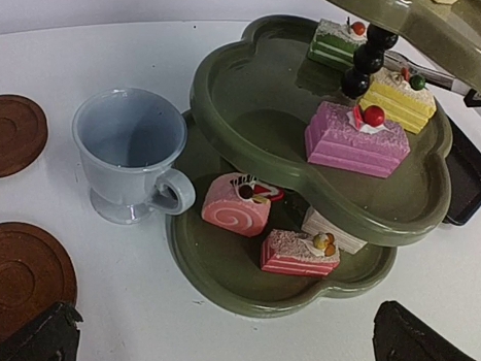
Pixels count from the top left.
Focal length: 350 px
Of the olive-green three-tier scalloped stand near (248, 110) and the pink swirl roll near (236, 203), the object closer to the gripper's fingertips is the olive-green three-tier scalloped stand.
Comparing the pink slice near (298, 253) and the green square cake near (334, 41), the object at the greater distance from the gripper's fingertips is the green square cake.
The pale blue footed cup near (128, 152) sits, compared with the pink swirl roll near (236, 203), to the left in the photo.
Horizontal move in the image needed to bring the yellow cake near (401, 100) to the pink slice near (298, 253): left.
On the horizontal axis of the image, the cherry near (374, 116) is positioned relative to the gripper on the right.
Camera depth of the pale blue footed cup near (128, 152) relative to the cherry near (374, 116): farther.
In image terms, the vertical direction the yellow cake near (401, 100) must move to reach the pink swirl roll near (236, 203) is down.
